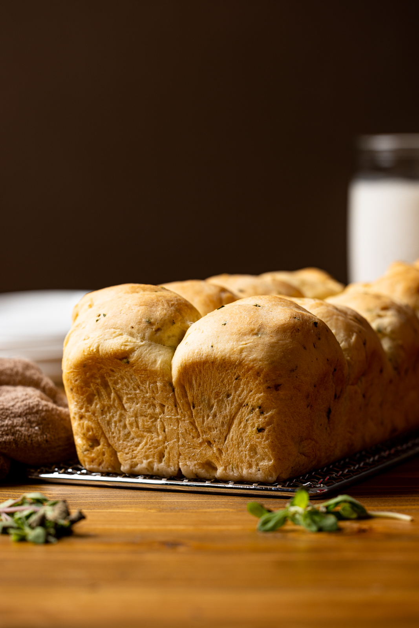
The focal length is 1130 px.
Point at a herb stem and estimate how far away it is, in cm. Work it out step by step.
Position in the image: (390, 515)
Edges: (368, 512), (412, 518)
Span in pixels = √((412 − 368)² + (518 − 512)²) = 44 px
Physical span ≈ 2.2 cm
Depth = focal length × physical span ÷ span in pixels = 1130 × 2.2 ÷ 44 = 56.5 cm
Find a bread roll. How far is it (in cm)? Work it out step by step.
Position in the image: (125, 378)
Edges: (121, 470), (128, 284)
Span in pixels = √((128 − 121)² + (470 − 284)²) = 186 px
Physical span ≈ 10.3 cm
Depth = focal length × physical span ÷ span in pixels = 1130 × 10.3 ÷ 186 = 62.6 cm
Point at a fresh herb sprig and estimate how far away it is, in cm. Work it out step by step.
Position in the image: (315, 513)
Edges: (251, 513), (412, 517)
Span in pixels = √((412 − 251)² + (517 − 513)²) = 161 px
Physical span ≈ 7.6 cm
Depth = focal length × physical span ÷ span in pixels = 1130 × 7.6 ÷ 161 = 53.3 cm
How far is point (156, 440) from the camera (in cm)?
61.8
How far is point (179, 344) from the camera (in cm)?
61.3
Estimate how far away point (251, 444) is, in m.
0.59
